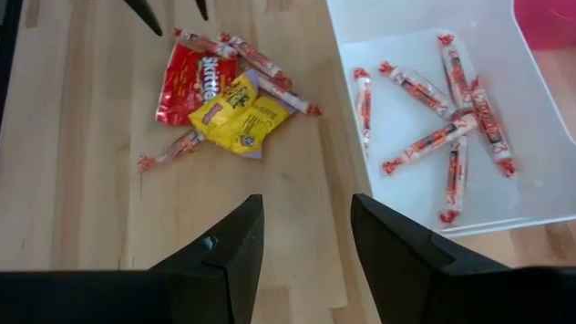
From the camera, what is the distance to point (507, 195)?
0.227 m

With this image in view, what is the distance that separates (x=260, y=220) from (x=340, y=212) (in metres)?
0.163

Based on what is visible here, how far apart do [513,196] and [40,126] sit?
43.3 cm

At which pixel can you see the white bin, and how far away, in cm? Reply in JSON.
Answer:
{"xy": [544, 203], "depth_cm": 19.7}

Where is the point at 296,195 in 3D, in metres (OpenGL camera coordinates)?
(0.007, -0.028, -0.250)

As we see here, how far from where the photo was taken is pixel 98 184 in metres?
0.271

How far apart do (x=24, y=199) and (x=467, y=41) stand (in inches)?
17.02

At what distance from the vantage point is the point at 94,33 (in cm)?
32.3

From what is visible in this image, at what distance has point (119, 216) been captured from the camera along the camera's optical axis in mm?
260

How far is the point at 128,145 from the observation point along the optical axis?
0.279 meters

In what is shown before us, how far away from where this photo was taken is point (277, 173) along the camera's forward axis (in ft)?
0.845

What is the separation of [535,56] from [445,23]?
0.282ft

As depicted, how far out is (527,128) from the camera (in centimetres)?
21.4

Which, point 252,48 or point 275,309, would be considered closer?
point 275,309

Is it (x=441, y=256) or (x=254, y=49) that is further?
(x=254, y=49)

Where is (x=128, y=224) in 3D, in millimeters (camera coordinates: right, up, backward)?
(-139, -55, -257)

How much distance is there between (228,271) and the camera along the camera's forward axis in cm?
6.0

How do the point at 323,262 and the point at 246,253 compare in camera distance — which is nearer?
the point at 246,253
